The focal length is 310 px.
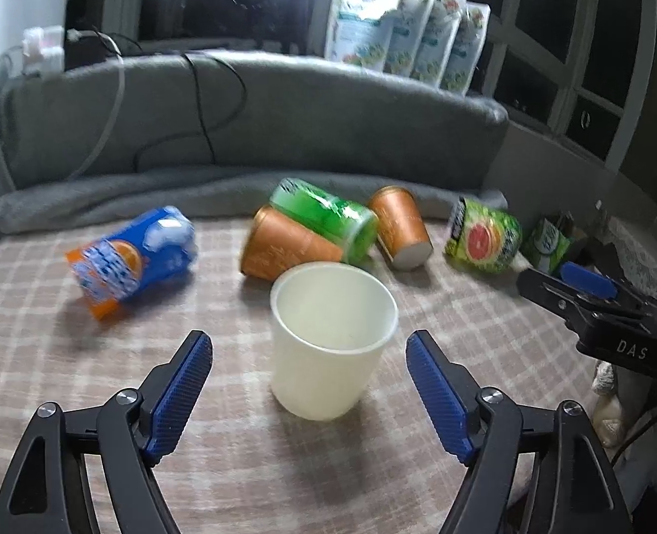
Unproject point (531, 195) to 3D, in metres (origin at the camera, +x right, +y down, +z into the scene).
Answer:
(0.483, -0.162, 0.594)

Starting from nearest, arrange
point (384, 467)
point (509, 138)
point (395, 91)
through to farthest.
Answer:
1. point (384, 467)
2. point (395, 91)
3. point (509, 138)

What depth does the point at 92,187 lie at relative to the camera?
28.9 cm

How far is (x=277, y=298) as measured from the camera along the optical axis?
0.170 m

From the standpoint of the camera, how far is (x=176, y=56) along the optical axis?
0.266 meters

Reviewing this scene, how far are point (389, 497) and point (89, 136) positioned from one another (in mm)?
488

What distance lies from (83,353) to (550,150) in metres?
0.847

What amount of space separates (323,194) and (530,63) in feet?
5.421

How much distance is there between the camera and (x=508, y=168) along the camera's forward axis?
517 mm

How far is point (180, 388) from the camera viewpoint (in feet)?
0.267

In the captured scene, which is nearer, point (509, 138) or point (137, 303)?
point (137, 303)

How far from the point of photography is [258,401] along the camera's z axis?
20.9 cm

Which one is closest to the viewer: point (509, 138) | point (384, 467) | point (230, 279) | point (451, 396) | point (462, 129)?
point (451, 396)

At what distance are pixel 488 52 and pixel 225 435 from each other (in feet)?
5.430

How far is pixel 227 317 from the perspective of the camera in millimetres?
263

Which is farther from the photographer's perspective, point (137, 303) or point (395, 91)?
point (395, 91)

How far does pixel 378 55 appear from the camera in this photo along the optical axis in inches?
16.44

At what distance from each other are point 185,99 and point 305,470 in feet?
1.272

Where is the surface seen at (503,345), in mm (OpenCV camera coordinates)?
(195, 89, 295)

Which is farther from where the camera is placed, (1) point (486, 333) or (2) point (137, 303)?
(1) point (486, 333)

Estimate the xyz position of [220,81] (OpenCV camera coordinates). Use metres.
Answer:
(-0.123, -0.215, 0.294)

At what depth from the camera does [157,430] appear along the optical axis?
2.48 inches

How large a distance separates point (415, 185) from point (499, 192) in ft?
0.639
